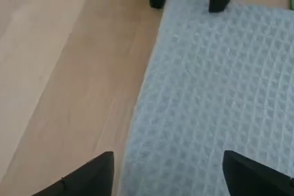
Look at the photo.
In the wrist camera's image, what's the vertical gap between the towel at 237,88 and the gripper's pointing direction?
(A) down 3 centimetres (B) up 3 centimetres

(B)

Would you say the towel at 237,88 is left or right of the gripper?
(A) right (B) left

(A)

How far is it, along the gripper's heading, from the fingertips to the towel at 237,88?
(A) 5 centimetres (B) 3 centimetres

(A)

